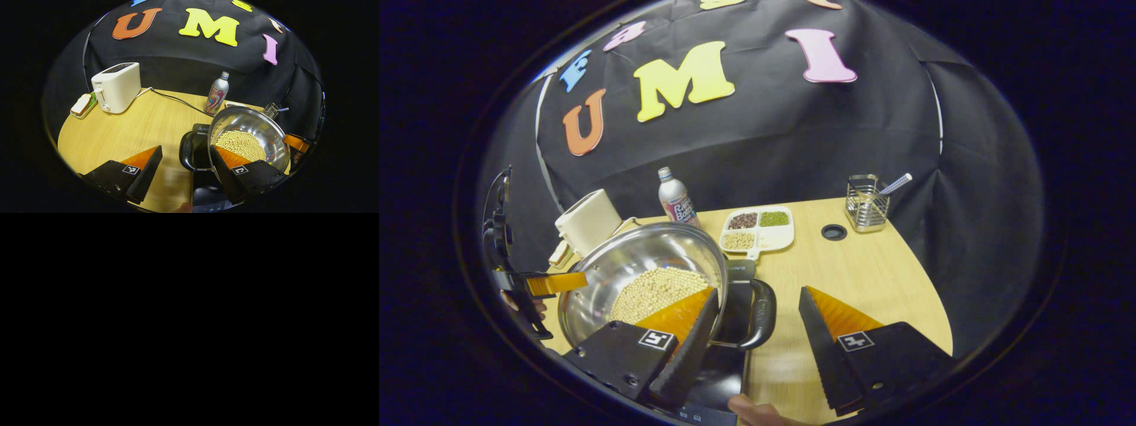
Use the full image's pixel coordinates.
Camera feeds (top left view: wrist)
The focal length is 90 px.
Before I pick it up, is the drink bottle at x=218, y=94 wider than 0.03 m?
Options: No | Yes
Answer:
Yes
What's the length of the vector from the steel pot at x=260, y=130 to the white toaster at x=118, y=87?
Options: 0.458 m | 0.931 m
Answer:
0.458 m
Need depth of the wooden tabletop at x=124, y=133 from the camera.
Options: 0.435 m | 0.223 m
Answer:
0.223 m
